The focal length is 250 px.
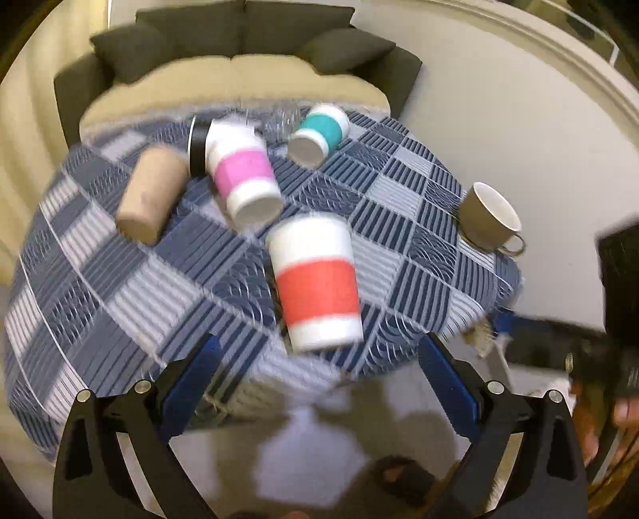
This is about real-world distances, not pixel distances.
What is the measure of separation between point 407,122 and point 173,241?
0.997 meters

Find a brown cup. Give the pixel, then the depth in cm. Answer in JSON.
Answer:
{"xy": [152, 196], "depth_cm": 18.9}

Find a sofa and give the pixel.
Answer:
(240, 52)

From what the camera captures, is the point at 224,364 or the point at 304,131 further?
the point at 304,131

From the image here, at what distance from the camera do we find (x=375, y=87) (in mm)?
777

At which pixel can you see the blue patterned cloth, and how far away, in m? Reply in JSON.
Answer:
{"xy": [399, 224], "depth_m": 0.306}

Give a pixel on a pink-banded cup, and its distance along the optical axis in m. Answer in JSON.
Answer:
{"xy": [246, 176], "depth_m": 0.214}

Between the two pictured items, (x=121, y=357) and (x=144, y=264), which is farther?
(x=144, y=264)

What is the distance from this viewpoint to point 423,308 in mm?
241

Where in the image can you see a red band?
(318, 280)

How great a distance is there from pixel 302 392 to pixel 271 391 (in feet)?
0.087

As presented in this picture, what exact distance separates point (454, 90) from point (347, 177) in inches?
27.24

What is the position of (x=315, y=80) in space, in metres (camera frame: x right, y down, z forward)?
(-0.016, -0.639, 0.666)

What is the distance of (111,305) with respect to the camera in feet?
0.550

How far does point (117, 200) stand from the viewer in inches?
9.03

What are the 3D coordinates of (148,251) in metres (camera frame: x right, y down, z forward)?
(-0.176, -0.016, 0.209)

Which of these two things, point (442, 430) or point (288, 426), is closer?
point (288, 426)

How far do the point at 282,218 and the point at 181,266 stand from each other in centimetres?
12.1

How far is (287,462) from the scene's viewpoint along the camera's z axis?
0.435 metres

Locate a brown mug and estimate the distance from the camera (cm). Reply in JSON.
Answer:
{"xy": [489, 220], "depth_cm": 27.6}

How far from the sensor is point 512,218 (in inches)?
11.59

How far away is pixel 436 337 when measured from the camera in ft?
0.332

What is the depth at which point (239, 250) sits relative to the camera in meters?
0.234
